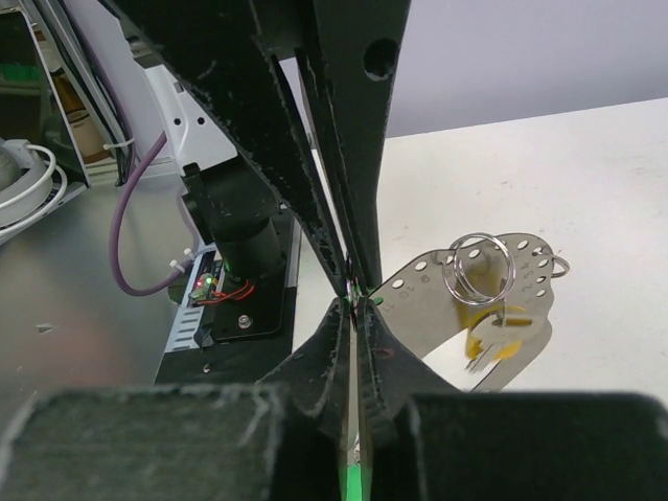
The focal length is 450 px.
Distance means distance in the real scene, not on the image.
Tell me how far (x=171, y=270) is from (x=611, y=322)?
0.457 meters

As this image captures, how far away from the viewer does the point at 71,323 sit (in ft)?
1.628

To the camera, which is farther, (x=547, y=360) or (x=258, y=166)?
(x=547, y=360)

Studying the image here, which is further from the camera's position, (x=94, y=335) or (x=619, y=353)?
(x=94, y=335)

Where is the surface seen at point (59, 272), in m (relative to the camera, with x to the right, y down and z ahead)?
(-0.337, 0.027, 0.570)

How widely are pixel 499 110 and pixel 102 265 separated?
0.613 meters

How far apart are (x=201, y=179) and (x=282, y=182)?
310 mm

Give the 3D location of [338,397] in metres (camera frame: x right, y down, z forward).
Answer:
(0.001, 0.024, 0.074)

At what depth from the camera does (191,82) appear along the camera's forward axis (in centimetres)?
8.6

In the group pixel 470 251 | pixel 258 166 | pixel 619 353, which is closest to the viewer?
pixel 258 166

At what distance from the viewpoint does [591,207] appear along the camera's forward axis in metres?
0.481

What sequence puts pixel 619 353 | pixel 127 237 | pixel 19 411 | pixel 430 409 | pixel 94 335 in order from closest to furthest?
pixel 430 409
pixel 619 353
pixel 19 411
pixel 94 335
pixel 127 237

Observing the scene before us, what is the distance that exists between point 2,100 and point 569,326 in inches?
32.02

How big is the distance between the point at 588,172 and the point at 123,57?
2.111ft

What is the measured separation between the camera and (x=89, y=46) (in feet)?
2.119

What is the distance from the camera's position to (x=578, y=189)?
0.507 m

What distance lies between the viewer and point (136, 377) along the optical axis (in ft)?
1.395

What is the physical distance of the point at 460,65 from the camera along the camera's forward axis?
66.0 cm

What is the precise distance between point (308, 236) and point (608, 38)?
0.711m

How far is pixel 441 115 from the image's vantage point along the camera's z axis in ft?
2.340

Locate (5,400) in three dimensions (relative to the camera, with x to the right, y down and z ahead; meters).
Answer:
(-0.306, 0.140, 0.434)

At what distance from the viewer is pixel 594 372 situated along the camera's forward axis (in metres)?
0.339

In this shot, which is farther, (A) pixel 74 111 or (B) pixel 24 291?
(A) pixel 74 111
